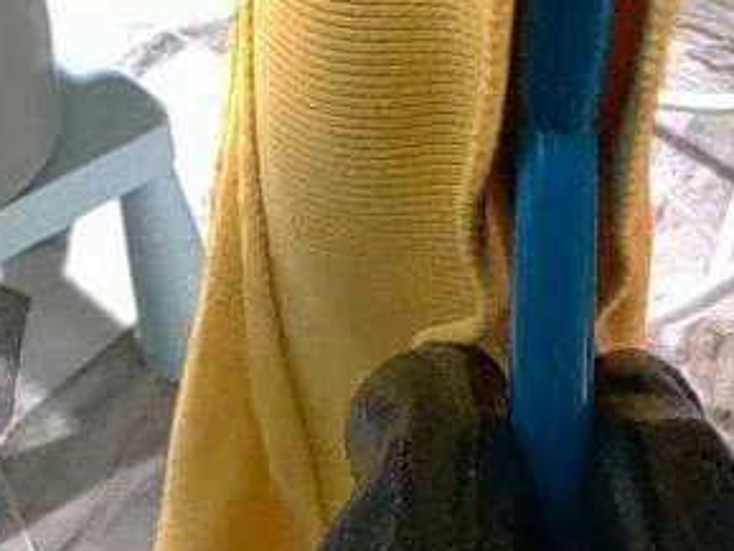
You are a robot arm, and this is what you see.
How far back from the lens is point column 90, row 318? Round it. 101 centimeters
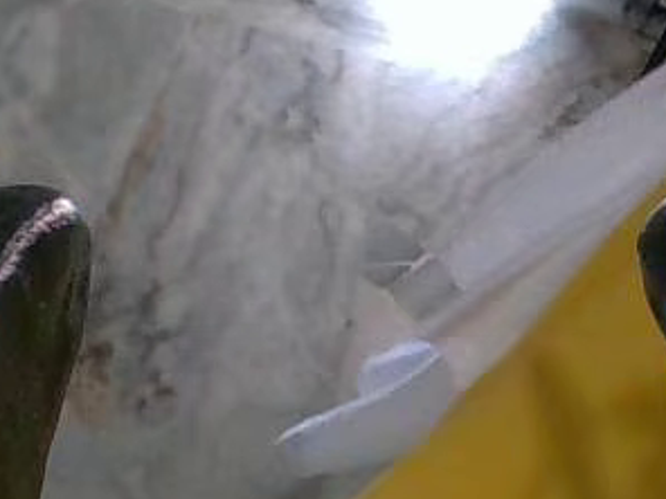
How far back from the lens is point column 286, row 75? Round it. 129 centimeters
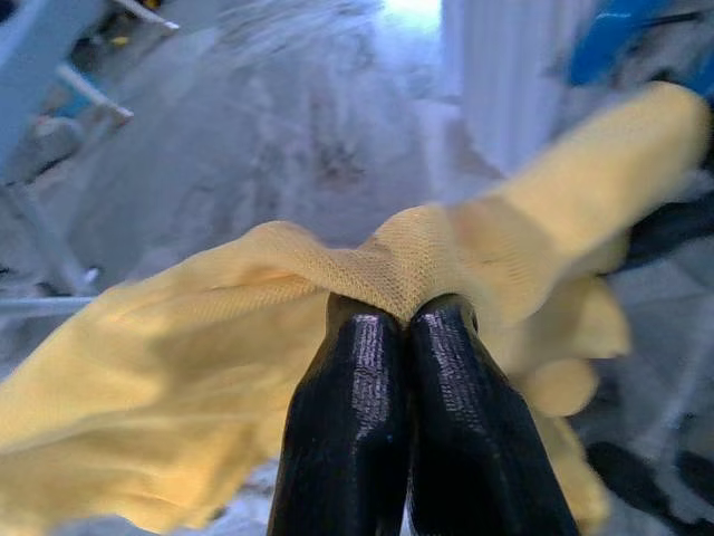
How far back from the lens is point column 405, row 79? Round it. 133 centimeters
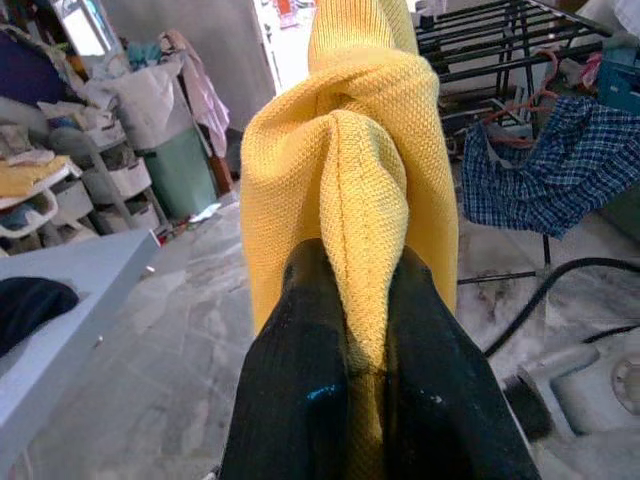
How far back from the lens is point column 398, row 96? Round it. 9 centimeters
